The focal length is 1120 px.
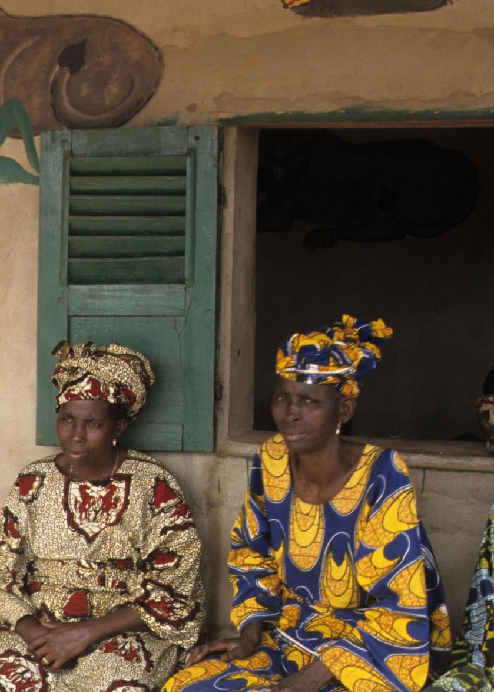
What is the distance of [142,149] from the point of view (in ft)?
12.9

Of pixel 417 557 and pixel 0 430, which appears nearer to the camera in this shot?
pixel 417 557

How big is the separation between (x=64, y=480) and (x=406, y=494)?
123cm

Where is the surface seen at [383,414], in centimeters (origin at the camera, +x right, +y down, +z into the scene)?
(87, 44, 715)

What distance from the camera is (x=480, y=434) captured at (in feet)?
22.8

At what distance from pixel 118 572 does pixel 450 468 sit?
1.14 m

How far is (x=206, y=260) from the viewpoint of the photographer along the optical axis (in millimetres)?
3865

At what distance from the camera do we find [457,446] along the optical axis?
12.8 feet

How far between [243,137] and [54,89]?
73 cm

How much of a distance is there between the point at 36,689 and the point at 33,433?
40.7 inches

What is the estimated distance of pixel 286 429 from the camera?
3.25 metres

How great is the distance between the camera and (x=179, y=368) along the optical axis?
12.9ft

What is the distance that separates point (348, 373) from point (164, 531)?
90 cm

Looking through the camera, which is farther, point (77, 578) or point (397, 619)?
point (77, 578)

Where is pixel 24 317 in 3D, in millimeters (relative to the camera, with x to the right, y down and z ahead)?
(-824, -106, 4163)

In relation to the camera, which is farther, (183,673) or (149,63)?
(149,63)

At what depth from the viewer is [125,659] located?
3457mm

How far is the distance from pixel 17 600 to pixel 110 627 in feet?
1.15

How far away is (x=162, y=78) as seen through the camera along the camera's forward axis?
398 centimetres

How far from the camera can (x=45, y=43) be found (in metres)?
4.13

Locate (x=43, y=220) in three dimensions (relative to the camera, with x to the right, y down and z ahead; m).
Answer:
(-0.73, -0.45, 4.04)
